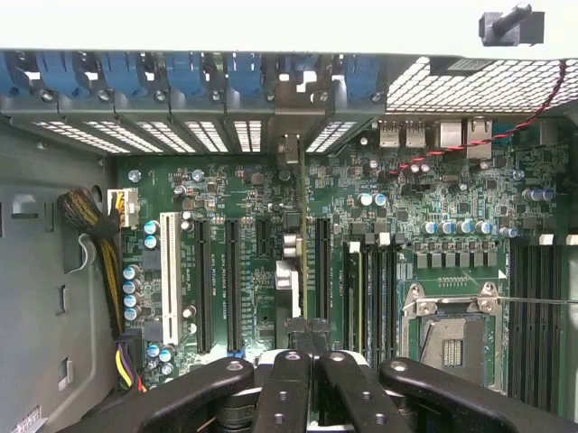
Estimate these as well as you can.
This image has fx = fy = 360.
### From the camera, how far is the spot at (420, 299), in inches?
10.0 in

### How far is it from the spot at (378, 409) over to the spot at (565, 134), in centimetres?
25.1 cm

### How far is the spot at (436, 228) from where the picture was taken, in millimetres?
252 mm

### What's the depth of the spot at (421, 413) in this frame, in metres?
0.096 m

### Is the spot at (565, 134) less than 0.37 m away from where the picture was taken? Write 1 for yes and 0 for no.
1

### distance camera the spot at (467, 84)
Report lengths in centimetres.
16.6 cm

